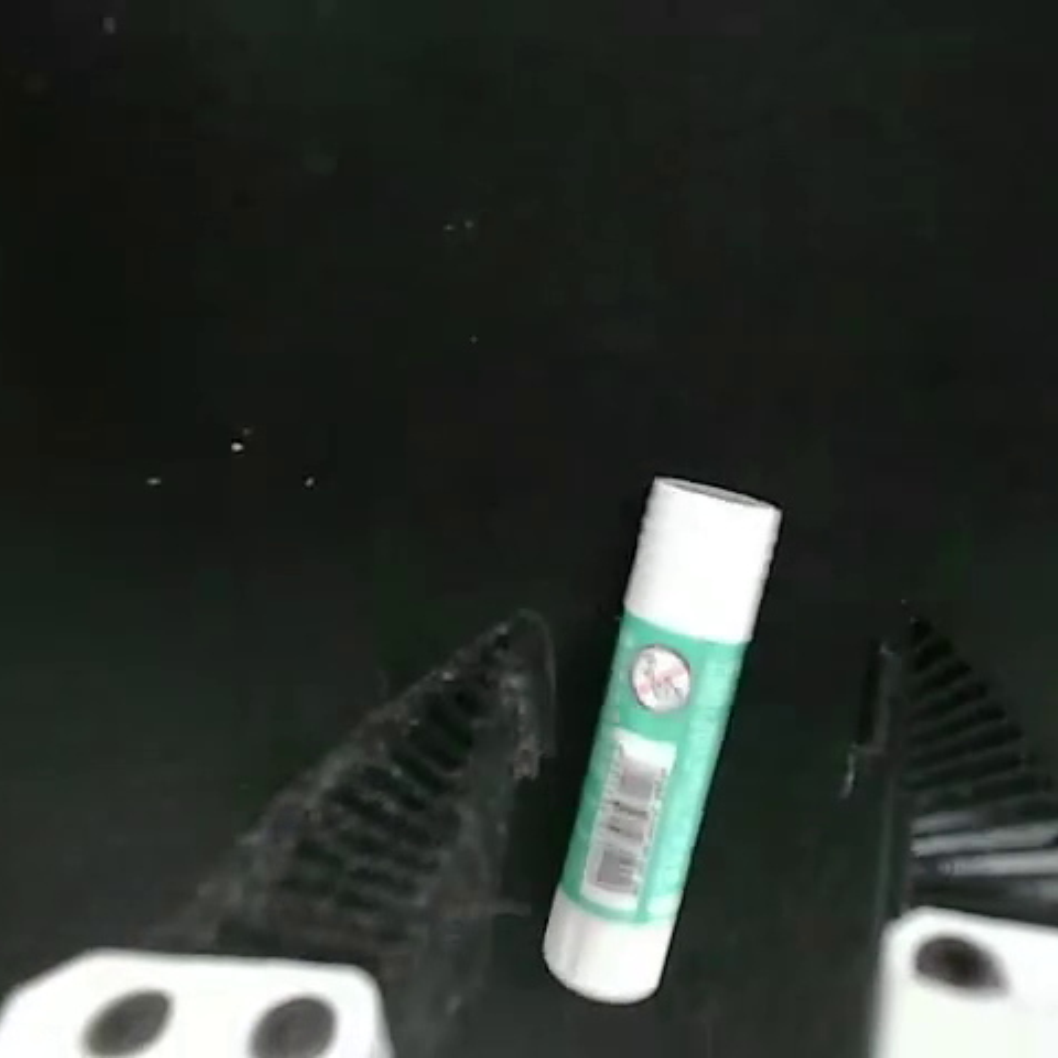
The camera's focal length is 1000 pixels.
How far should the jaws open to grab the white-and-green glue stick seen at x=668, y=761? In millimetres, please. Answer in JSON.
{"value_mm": 20}
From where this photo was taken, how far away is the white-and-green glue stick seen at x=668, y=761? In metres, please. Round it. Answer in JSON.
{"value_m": 0.16}
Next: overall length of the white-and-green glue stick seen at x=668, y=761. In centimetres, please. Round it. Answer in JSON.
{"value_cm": 9}
